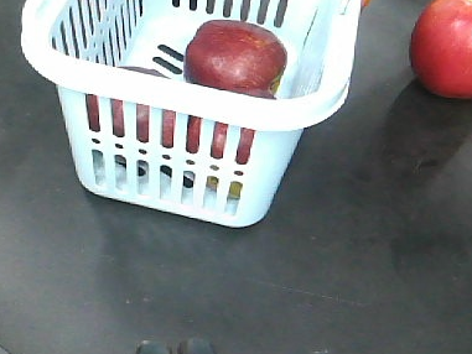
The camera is 38.0 cm above the table.
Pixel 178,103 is 13.9 cm above the table.
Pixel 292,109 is 14.8 cm above the table.
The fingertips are 26.5 cm off the table.
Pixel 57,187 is 0.0 cm above the table.
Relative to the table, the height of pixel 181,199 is 2.6 cm.
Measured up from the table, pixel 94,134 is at 7.9 cm.
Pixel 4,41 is 0.0 cm above the table.
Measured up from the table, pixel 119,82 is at 14.6 cm.
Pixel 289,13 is 4.3 cm above the table.
